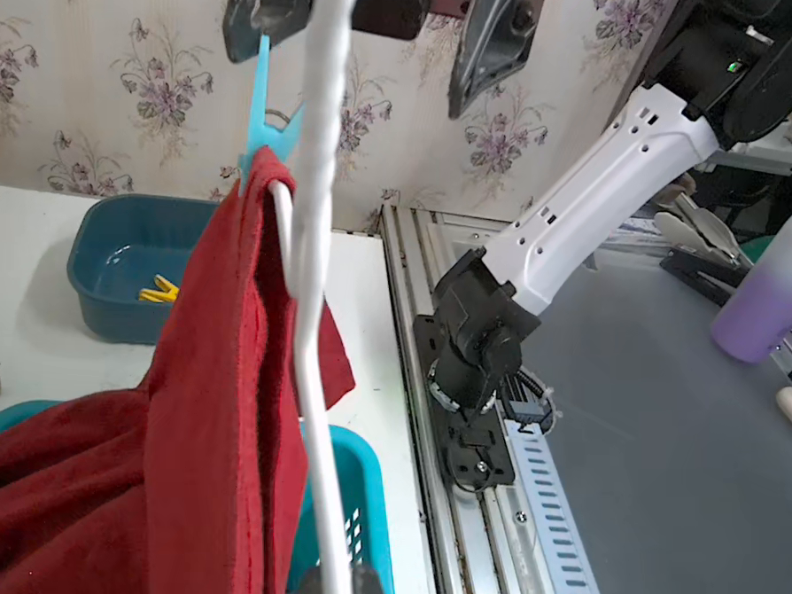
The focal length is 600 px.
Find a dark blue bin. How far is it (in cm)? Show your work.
Position in the image: (138, 231)
Edge pixels: (95, 335), (157, 196)
Span in the image = √((157 − 95)² + (335 − 196)²) = 152 px
Physical span ≈ 16.7 cm
Distance from the camera = focal length × physical span / span in the image = 600 × 16.7 / 152 = 65.9 cm
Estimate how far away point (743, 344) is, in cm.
74.4
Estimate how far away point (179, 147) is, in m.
0.804
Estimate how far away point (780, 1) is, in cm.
39.0
